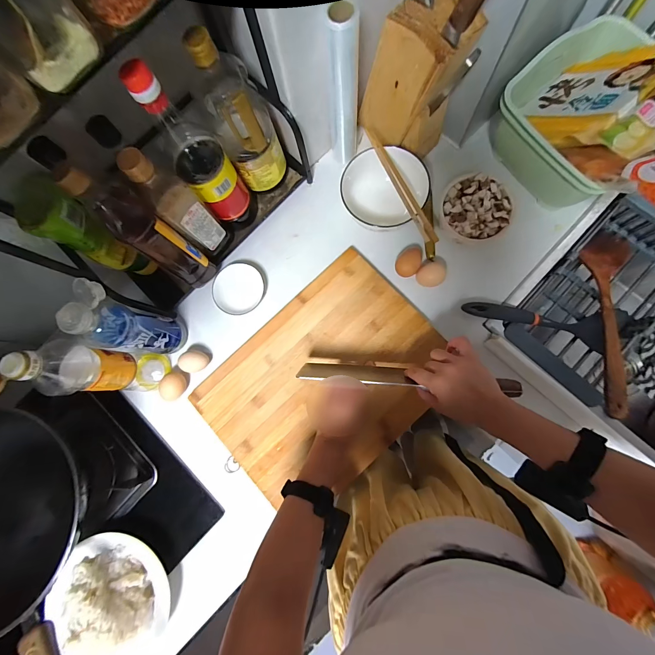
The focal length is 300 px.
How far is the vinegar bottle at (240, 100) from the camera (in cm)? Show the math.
Edge pixels: (192, 25), (275, 187)
True size ≈ 28.2 cm
Apparent size = √((275 − 192)² + (187 − 25)²) = 182 px
Distance from the camera = focal length × true size / apparent size = 300 × 28.2 / 182 = 46.5 cm
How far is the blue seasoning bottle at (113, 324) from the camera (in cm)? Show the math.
Edge pixels: (55, 319), (186, 332)
True size ≈ 21.3 cm
Apparent size = √((186 − 55)² + (332 − 319)²) = 132 px
Distance from the camera = focal length × true size / apparent size = 300 × 21.3 / 132 = 48.4 cm
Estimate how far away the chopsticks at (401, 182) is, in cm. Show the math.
Edge pixels: (369, 129), (434, 244)
True size ≈ 22.5 cm
Apparent size = √((434 − 369)² + (244 − 129)²) = 132 px
Distance from the camera = focal length × true size / apparent size = 300 × 22.5 / 132 = 51.1 cm
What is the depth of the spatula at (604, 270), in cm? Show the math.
Edge pixels: (611, 233), (607, 416)
True size ≈ 33.9 cm
Apparent size = √((611 − 607)² + (416 − 233)²) = 183 px
Distance from the camera = focal length × true size / apparent size = 300 × 33.9 / 183 = 55.6 cm
